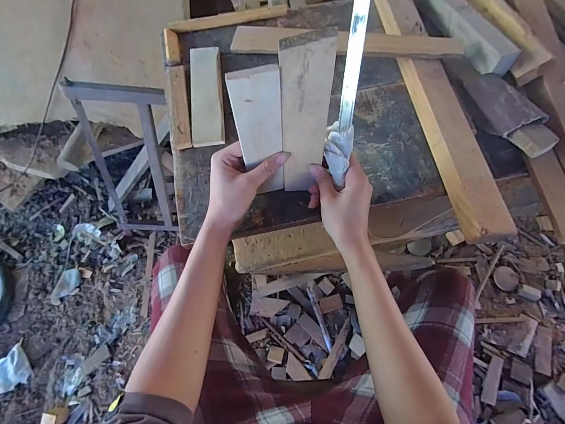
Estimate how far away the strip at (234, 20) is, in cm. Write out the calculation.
Edges: (167, 28), (287, 8)
Actual size ~ 22.6 cm
Size in pixels = sqrt((287 - 167)**2 + (28 - 8)**2) = 122 px
Focal length ~ 300 px
Depth = focal length * actual size / size in pixels = 300 * 22.6 / 122 = 55.6 cm
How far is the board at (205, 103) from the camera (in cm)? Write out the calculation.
Edges: (202, 47), (208, 146)
Actual size ~ 16.3 cm
Size in pixels = sqrt((208 - 202)**2 + (146 - 47)**2) = 99 px
Depth = focal length * actual size / size in pixels = 300 * 16.3 / 99 = 49.4 cm
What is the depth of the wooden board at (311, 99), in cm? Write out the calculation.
Edges: (309, 31), (297, 190)
Actual size ~ 17.8 cm
Size in pixels = sqrt((309 - 297)**2 + (190 - 31)**2) = 159 px
Depth = focal length * actual size / size in pixels = 300 * 17.8 / 159 = 33.6 cm
